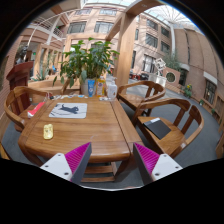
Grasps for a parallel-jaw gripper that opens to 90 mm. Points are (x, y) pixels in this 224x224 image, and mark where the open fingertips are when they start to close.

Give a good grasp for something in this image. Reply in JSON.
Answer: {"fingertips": [[42, 133], [54, 131]]}

